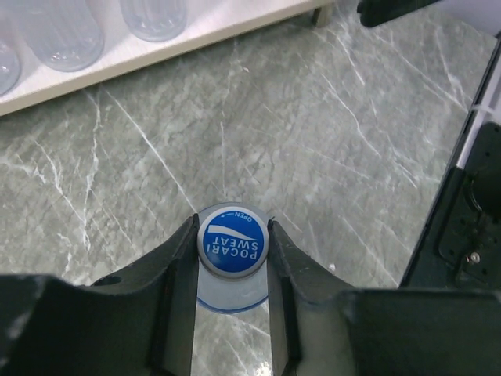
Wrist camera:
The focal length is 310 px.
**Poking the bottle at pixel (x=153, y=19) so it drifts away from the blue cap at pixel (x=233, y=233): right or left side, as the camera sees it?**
right

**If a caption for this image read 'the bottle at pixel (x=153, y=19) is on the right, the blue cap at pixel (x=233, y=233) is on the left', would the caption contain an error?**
yes

